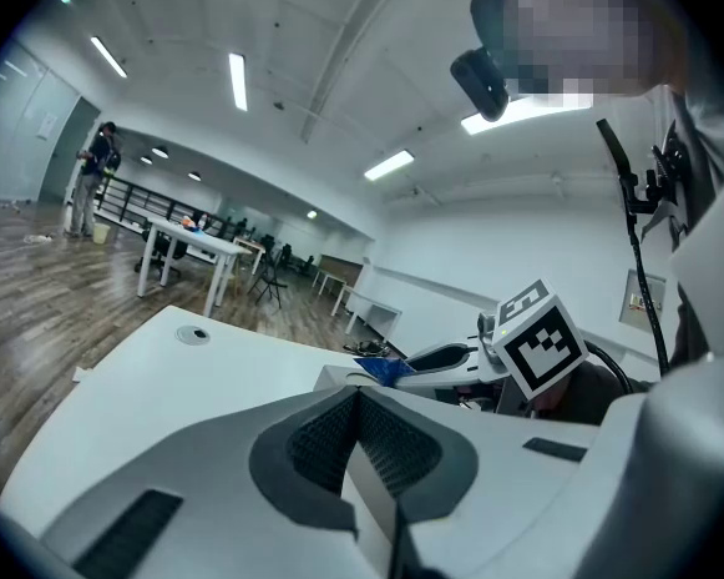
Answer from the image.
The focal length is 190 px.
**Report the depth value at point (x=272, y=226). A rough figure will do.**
around 509 centimeters

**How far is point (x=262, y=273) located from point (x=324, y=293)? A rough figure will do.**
around 309 centimeters

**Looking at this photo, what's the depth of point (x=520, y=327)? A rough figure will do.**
around 11 centimeters

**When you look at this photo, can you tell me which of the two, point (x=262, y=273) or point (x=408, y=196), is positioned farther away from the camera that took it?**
point (x=408, y=196)

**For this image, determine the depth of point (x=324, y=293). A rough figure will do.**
around 584 centimeters

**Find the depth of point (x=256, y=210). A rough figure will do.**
around 457 centimeters

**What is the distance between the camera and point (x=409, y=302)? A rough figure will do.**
around 350 centimeters

